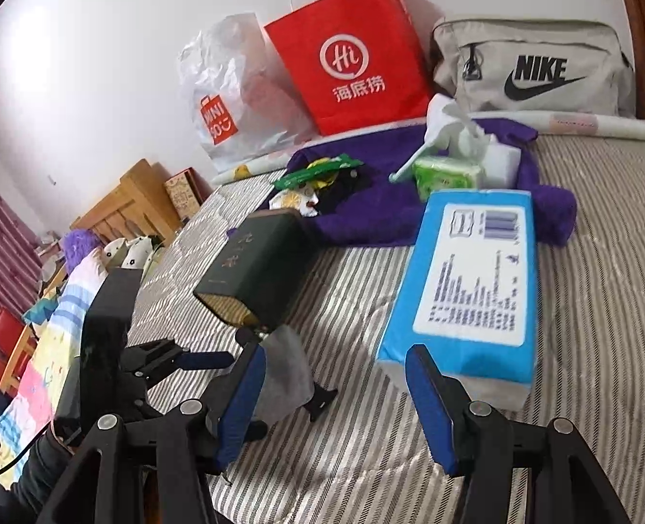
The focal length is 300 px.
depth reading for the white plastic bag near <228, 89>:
0.48 metres
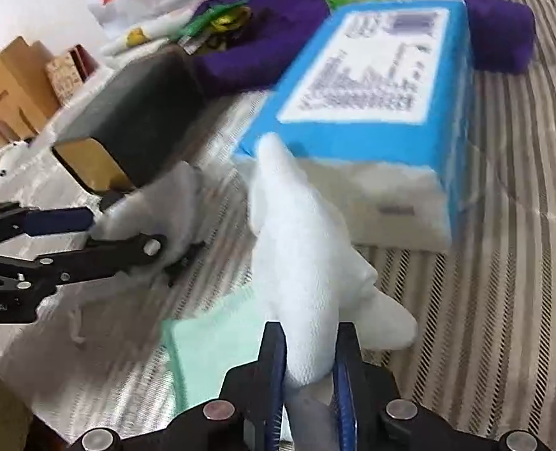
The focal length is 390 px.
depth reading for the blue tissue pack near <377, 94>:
0.15 metres
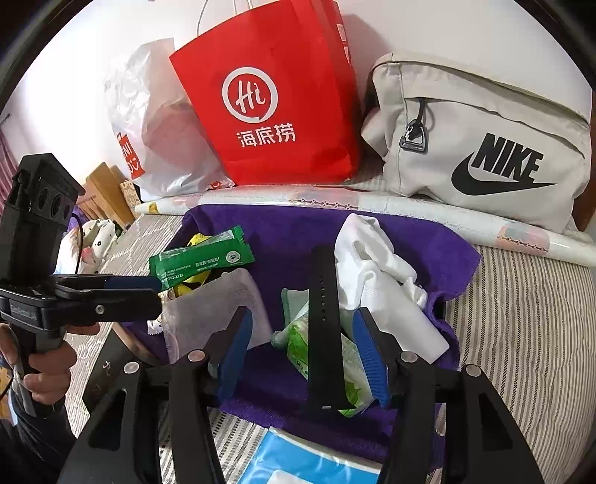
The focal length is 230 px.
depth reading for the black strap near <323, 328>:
0.14 metres
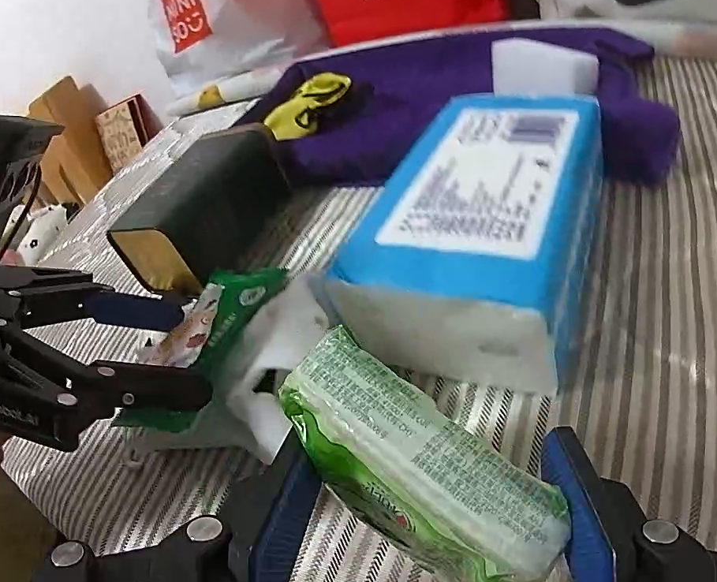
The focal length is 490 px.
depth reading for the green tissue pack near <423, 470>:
0.09 metres
